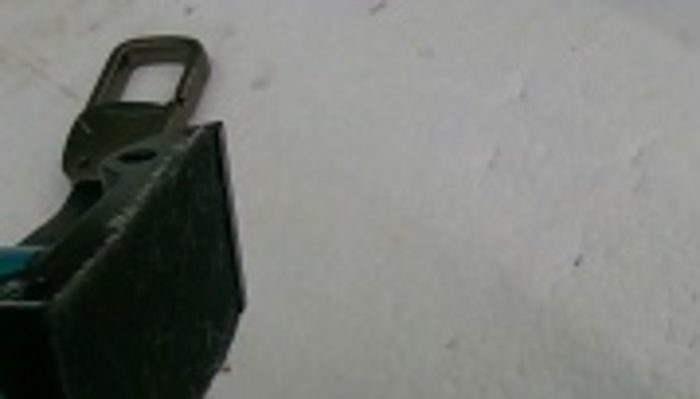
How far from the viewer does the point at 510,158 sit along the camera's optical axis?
0.161 m

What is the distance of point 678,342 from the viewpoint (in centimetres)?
13.3

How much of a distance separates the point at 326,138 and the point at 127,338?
9.6 centimetres

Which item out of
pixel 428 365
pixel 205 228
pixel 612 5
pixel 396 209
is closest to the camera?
pixel 205 228

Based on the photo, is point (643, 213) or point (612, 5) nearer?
point (643, 213)

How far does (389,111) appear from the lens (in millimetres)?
174

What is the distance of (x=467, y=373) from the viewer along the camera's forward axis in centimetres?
13.7

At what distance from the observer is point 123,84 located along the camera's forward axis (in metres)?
0.191

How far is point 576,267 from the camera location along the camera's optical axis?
0.145 m

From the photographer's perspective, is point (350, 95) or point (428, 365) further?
point (350, 95)

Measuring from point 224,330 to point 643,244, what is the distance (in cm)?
7.8

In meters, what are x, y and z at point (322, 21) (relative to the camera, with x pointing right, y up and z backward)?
(-0.005, 0.040, -0.194)

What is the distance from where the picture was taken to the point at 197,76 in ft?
0.609

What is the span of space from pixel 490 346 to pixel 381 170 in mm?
43

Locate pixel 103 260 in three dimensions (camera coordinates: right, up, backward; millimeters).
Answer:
(-21, -5, -78)

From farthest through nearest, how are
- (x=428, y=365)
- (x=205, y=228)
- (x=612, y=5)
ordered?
1. (x=612, y=5)
2. (x=428, y=365)
3. (x=205, y=228)

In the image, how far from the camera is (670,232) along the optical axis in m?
0.145

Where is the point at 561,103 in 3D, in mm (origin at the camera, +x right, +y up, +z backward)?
(43, 19, -168)

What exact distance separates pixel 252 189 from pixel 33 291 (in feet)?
0.316

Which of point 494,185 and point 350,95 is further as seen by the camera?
point 350,95

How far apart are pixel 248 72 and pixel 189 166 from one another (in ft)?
0.305

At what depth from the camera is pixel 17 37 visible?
0.207 meters

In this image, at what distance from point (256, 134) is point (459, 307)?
58 millimetres
